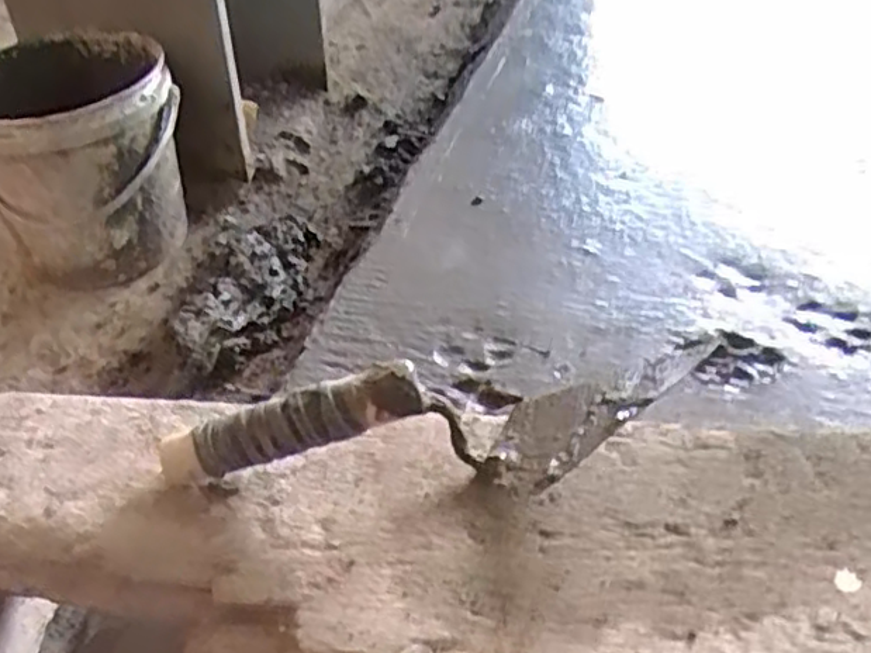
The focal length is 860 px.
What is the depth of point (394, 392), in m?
0.407
